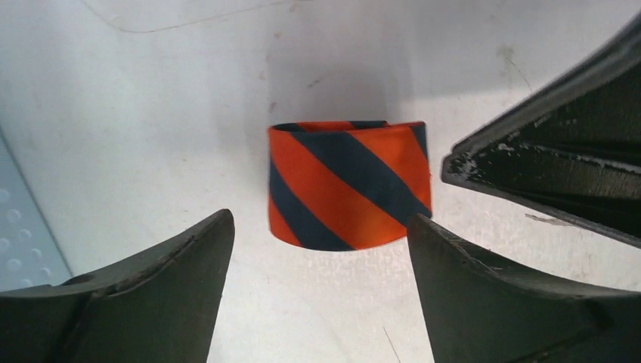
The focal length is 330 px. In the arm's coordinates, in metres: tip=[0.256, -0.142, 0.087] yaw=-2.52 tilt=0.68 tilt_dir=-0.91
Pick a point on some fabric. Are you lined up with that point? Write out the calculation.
Fabric: pixel (350, 166)
Spot straight below the gripper: (318, 211)
Offset right in the picture ≈ 0.015 m
Offset up in the picture ≈ 0.023 m
Picture right, in the arm's axes = (cos(yaw), sin(yaw)) = (cos(-2.52), sin(-2.52)) = (-0.813, -0.582)
Picture up, in the arm's axes = (-sin(yaw), cos(yaw)) = (0.582, -0.813)
Move = offset right × picture right + offset up × picture up = 0.015 × (-0.813, -0.582) + 0.023 × (0.582, -0.813) = (0.001, -0.027) m
New position = tip + move = (0.256, -0.142) + (0.001, -0.027) = (0.257, -0.169) m
Distance to move = √(0.001² + (-0.027)²) = 0.027 m
Lined up (within 0.02 m)? 0.027 ≥ 0.02, so no
